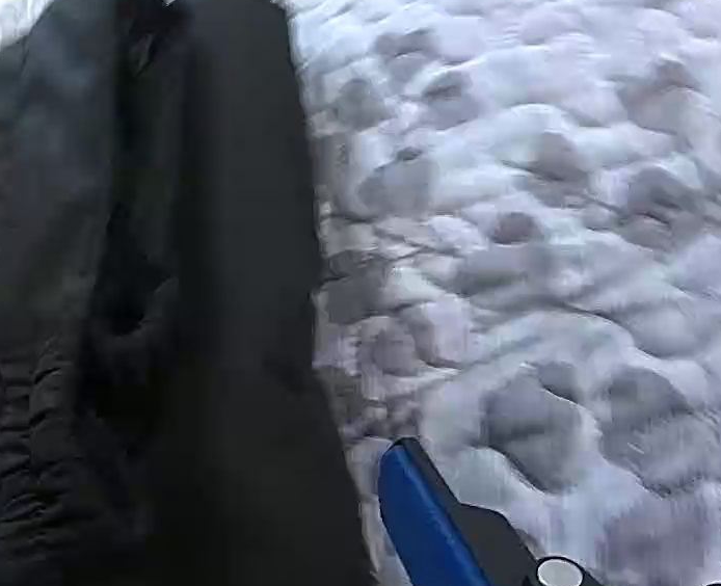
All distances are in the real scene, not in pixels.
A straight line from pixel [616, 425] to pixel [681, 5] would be 12.3 cm long.
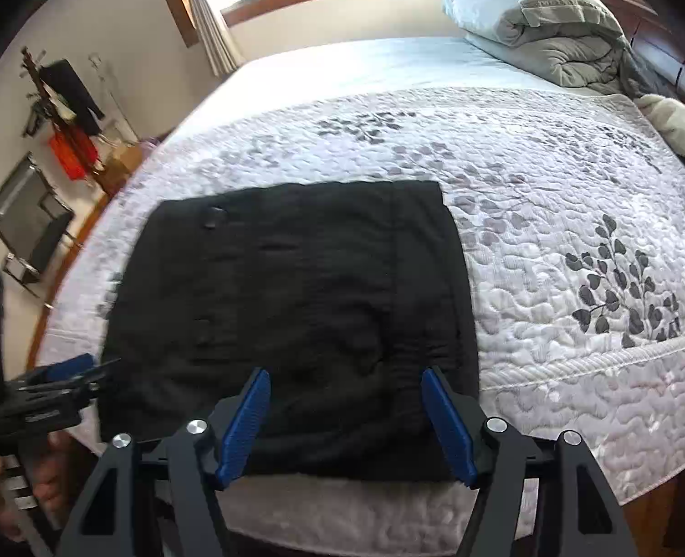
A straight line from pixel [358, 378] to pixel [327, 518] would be 12.5 cm long.
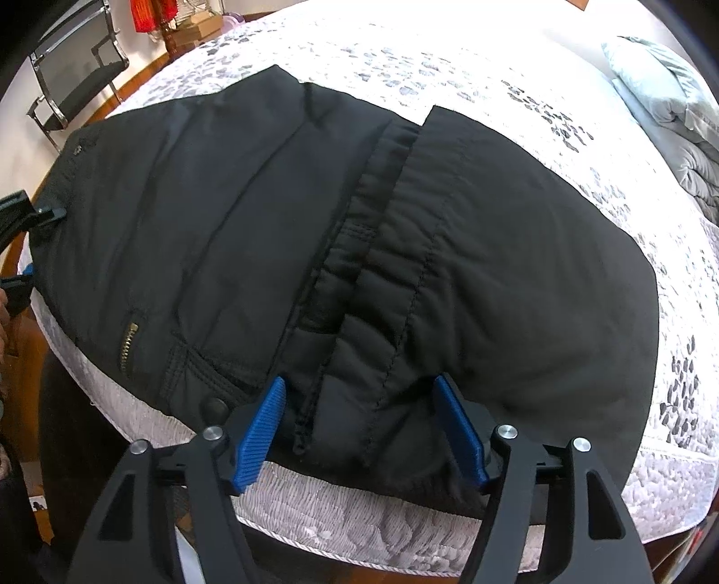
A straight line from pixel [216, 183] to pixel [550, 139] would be 36.3 cm long.
